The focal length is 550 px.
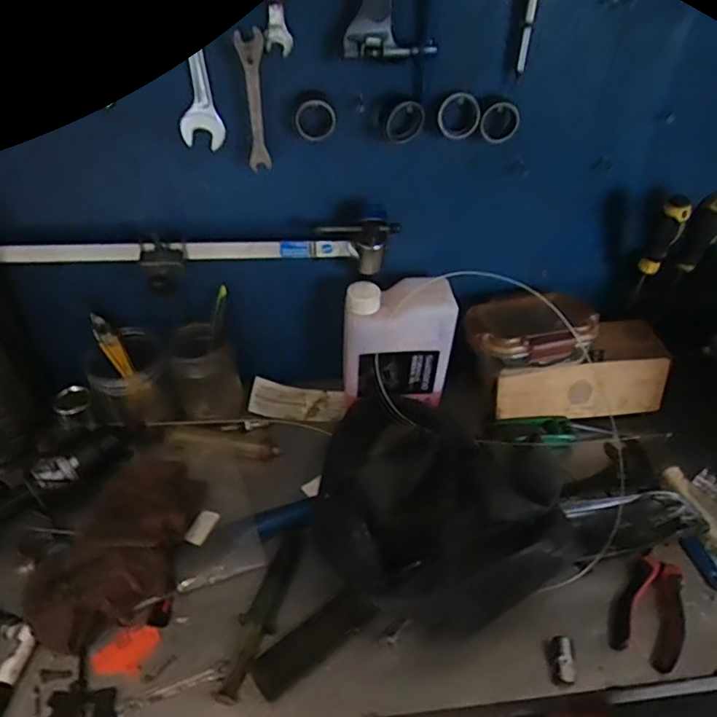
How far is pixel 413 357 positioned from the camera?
2.143 ft

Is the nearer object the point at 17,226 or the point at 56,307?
the point at 17,226

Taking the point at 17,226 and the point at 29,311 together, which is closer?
the point at 17,226

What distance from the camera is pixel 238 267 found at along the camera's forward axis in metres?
0.61

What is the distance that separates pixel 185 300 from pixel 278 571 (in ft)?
1.02

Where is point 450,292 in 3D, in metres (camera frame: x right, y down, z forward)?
(0.104, -0.074, 0.618)

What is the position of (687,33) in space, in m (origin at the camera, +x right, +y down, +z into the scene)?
(0.322, -0.319, 0.537)

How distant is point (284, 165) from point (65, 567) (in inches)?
16.81

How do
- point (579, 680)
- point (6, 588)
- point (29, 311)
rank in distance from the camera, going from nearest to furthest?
point (579, 680)
point (6, 588)
point (29, 311)

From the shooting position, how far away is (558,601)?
51.7 cm

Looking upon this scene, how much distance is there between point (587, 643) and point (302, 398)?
0.42 meters

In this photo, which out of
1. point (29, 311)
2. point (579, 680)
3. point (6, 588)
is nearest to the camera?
point (579, 680)

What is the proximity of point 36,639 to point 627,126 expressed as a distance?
74.5 cm

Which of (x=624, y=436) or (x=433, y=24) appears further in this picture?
(x=624, y=436)

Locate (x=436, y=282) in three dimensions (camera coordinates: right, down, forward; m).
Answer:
(0.090, -0.088, 0.633)

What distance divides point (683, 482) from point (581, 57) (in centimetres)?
47.5

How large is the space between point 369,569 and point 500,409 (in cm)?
29.2

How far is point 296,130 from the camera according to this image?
524mm

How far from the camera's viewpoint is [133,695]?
1.522ft

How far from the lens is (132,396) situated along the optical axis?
2.119ft

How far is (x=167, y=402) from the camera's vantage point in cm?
68.7

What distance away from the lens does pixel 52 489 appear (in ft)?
1.83

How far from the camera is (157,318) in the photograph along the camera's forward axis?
0.64 metres
